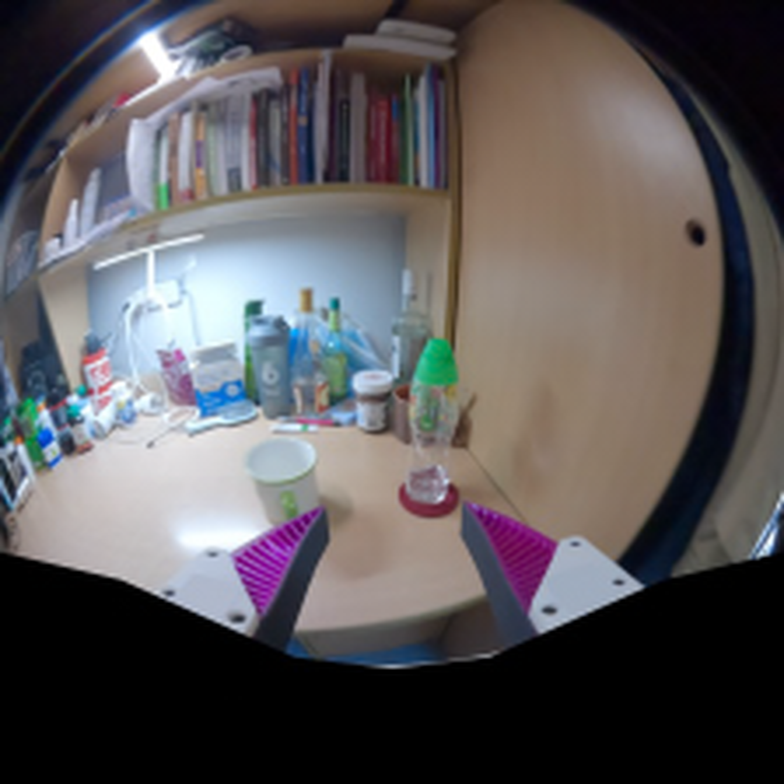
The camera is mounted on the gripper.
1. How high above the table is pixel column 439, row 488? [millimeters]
Its height is 31 mm.
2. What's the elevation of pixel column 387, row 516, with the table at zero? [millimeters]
It's 0 mm up.
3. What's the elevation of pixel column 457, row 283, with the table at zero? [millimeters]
It's 294 mm up.
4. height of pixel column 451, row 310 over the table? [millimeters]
It's 241 mm up.
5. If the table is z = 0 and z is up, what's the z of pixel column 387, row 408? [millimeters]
Its height is 50 mm.
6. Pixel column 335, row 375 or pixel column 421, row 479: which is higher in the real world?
Pixel column 335, row 375 is higher.
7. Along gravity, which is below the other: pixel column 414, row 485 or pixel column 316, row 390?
It's pixel column 414, row 485.
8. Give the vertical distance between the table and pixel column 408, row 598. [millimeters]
It's 0 mm up.
